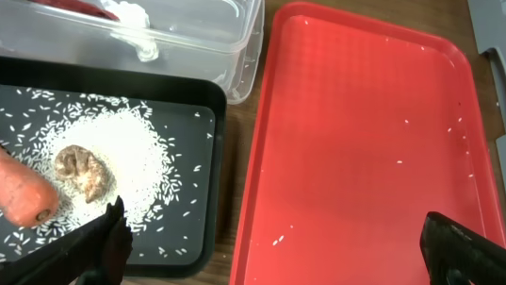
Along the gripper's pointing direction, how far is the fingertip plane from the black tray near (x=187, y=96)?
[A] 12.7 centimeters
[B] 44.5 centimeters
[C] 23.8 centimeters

C

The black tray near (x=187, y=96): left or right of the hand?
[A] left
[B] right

A

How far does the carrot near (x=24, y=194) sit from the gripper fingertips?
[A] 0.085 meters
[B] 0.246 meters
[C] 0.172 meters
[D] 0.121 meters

B

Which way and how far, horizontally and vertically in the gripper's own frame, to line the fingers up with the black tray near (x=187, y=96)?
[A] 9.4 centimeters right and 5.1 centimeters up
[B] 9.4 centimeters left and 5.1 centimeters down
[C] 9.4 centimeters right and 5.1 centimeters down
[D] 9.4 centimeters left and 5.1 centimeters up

B

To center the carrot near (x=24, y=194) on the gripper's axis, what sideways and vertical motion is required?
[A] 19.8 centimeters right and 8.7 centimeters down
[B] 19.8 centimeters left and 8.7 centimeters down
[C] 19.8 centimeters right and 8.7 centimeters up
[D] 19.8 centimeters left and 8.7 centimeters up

B

